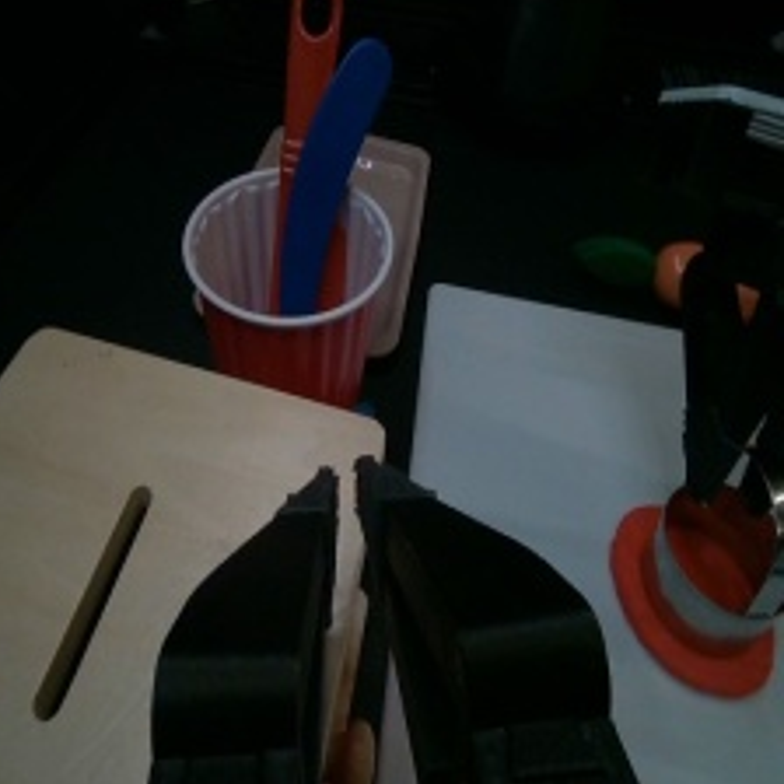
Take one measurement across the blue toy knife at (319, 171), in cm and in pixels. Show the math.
Physical size ≈ 2.4 cm
Edges: (300, 165), (346, 181)
Size in pixels = √((346 − 300)² + (181 − 165)²) = 49 px
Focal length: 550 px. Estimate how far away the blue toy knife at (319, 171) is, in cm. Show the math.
Depth = focal length × physical size ÷ size in pixels = 550 × 2.4 ÷ 49 = 26.9 cm
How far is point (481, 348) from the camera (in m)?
0.36
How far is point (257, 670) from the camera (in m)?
0.07
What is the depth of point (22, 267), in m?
0.40
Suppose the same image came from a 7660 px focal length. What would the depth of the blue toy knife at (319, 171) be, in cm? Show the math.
Depth = focal length × physical size ÷ size in pixels = 7660 × 2.4 ÷ 49 = 375.2 cm
